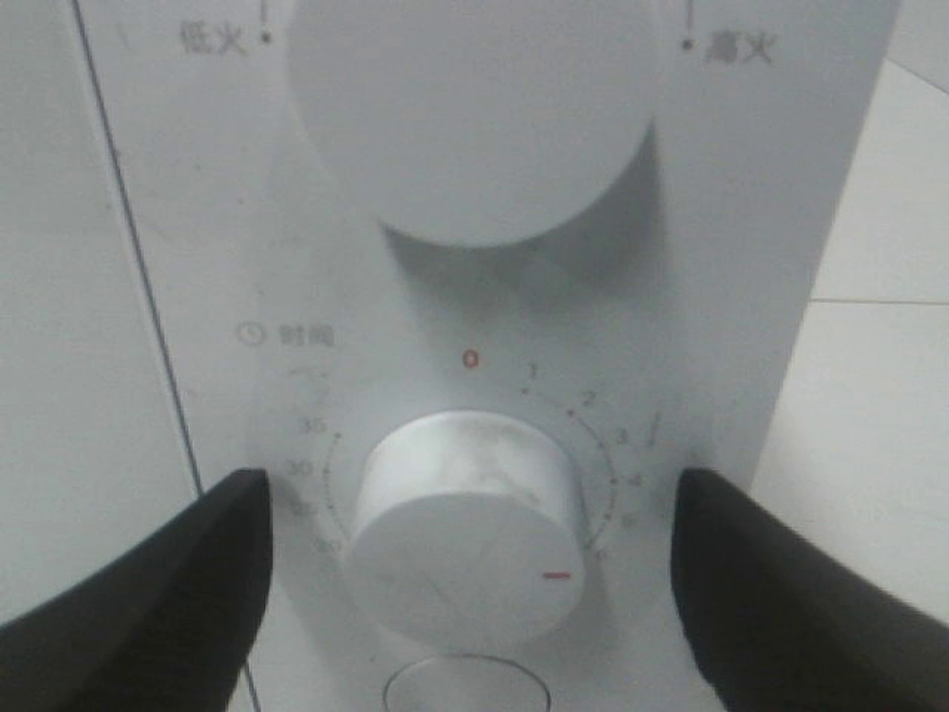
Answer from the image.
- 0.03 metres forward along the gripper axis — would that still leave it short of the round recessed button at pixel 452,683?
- no
